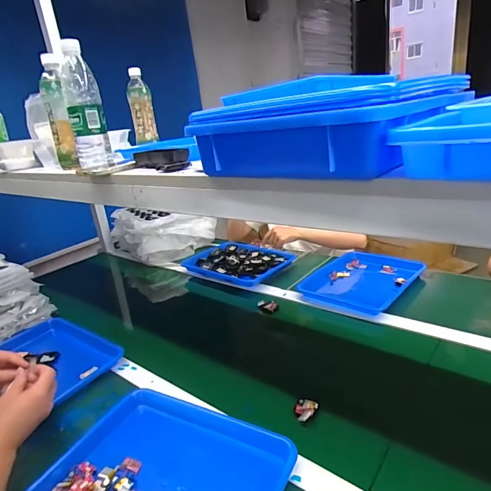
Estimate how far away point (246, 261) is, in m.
1.213
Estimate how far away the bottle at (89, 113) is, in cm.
67.5
